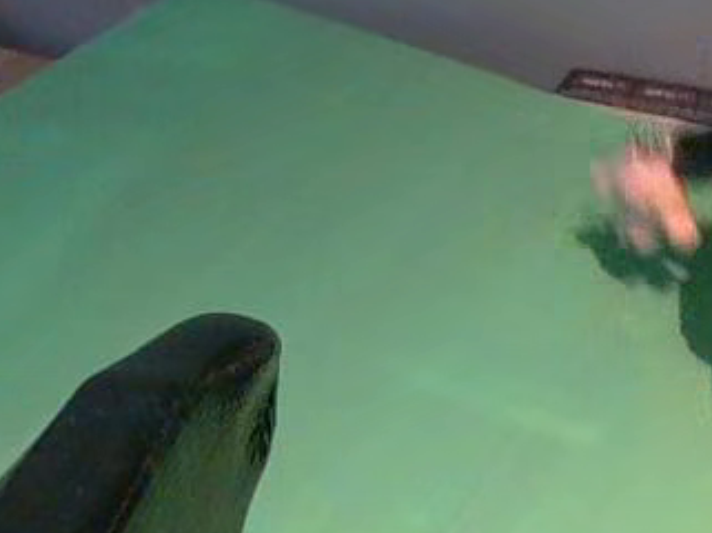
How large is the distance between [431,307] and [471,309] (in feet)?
0.063

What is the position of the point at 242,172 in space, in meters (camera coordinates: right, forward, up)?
(-0.062, 0.521, 0.052)

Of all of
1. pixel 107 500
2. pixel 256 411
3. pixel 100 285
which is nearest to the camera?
pixel 107 500

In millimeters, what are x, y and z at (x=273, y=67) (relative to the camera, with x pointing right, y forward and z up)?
(-50, 585, 125)

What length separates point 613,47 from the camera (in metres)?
0.522

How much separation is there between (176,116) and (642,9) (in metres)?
0.282

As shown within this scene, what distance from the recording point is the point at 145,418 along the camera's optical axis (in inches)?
2.95

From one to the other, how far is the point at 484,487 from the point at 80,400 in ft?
0.972

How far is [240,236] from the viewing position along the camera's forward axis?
0.484 meters

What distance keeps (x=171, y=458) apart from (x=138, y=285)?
0.412 metres

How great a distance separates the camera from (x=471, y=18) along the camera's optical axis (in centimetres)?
56.6

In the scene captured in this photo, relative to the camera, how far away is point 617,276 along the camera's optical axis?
1.366 ft

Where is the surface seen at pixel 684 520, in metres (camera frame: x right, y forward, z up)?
(0.124, 0.328, -0.097)

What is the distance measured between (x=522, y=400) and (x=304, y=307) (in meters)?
0.119

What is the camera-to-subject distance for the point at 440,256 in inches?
17.64

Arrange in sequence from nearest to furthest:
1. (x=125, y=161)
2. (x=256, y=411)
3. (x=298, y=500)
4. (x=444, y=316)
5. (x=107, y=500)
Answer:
(x=107, y=500), (x=256, y=411), (x=298, y=500), (x=444, y=316), (x=125, y=161)

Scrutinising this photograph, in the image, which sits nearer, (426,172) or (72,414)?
(72,414)

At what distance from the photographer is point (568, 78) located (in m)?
0.538

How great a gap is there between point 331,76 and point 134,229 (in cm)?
15.6

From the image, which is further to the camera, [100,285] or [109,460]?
[100,285]

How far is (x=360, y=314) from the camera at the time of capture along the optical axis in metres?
0.431

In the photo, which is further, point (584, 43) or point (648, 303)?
point (584, 43)

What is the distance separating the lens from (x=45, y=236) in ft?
1.683
